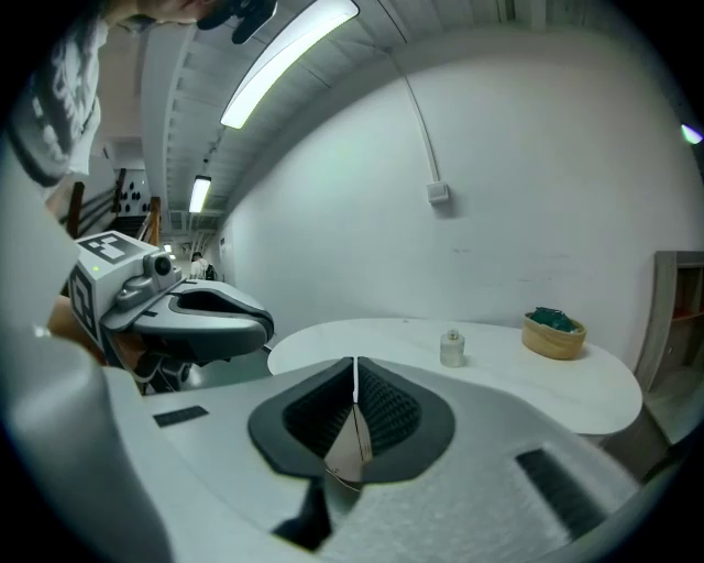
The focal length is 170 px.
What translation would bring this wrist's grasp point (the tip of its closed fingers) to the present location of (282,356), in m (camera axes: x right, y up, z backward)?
(-0.256, -0.241, -0.445)

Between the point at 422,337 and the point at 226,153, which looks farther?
the point at 226,153

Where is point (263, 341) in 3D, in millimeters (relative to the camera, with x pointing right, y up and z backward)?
(-66, -47, -109)

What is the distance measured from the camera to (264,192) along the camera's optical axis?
1.601 meters

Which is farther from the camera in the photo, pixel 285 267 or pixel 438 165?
pixel 285 267

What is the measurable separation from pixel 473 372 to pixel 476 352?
0.109 meters

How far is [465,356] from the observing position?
0.415 m

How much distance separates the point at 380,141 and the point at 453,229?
64.9 centimetres

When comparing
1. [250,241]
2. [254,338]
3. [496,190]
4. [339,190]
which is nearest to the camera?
[254,338]

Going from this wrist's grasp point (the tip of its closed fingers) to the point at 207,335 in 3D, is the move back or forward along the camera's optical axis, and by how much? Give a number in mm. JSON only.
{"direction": "back", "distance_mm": 23}

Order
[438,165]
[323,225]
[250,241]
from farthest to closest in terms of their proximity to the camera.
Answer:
[250,241], [323,225], [438,165]

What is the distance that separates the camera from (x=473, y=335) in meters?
0.524

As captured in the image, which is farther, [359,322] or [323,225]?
[323,225]

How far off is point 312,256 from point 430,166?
934mm

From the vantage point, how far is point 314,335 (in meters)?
0.734

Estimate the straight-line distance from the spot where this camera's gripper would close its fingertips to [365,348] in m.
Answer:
0.520

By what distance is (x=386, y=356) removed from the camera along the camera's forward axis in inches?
19.88

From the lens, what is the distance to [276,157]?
1.433 m

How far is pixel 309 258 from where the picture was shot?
4.022 ft

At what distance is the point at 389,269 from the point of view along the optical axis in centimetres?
85.7

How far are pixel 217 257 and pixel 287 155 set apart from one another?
10.822 ft

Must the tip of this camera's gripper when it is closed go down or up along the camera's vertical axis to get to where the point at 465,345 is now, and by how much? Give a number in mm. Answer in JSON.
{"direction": "down", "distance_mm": 178}

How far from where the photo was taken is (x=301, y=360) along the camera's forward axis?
527mm

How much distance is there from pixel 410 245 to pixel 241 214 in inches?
96.36

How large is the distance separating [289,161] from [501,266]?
1.741m

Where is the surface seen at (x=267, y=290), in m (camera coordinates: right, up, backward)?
(-0.944, -0.149, -1.710)

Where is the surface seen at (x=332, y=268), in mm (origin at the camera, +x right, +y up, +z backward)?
(-137, 57, -1094)
